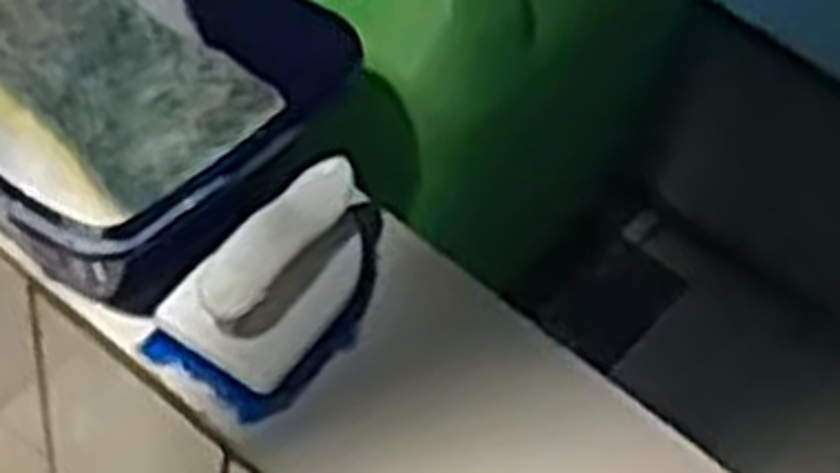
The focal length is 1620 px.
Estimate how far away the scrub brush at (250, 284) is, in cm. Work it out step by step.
Edge pixels: (348, 159), (145, 362)
Physical size parallel to the image plane ≈ 11.9 cm
Size in the image = sqrt((348 - 145)^2 + (362 - 159)^2) = 287 px
Distance from the camera = focal length * physical size / size in the image = 1620 * 11.9 / 287 = 67.2 cm
